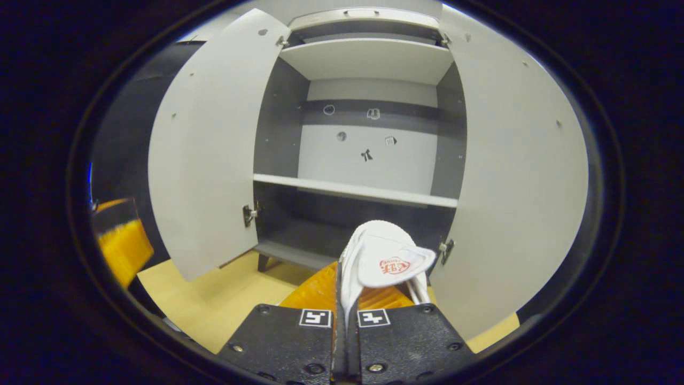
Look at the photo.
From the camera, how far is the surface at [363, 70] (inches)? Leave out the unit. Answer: 17.1
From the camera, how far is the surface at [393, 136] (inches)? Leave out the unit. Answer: 20.6
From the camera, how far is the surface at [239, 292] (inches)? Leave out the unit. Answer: 12.8
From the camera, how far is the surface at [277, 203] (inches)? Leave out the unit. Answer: 20.2
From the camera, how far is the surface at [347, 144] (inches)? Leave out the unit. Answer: 22.4
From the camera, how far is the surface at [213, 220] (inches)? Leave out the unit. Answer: 10.6
